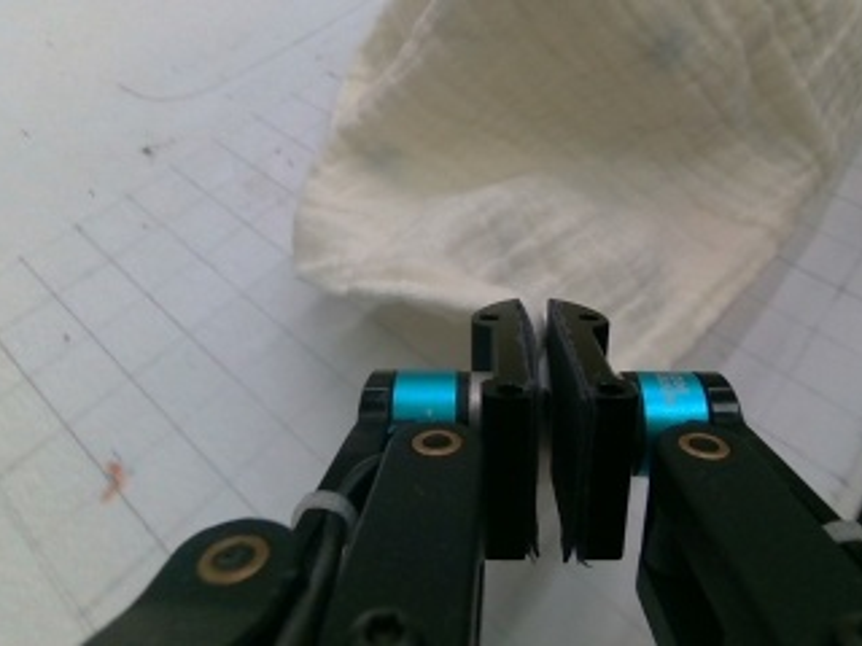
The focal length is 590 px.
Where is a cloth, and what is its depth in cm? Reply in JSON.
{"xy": [585, 146], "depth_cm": 18.6}
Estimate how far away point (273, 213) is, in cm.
20.5
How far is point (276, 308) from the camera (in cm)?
18.1
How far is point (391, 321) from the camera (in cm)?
17.6
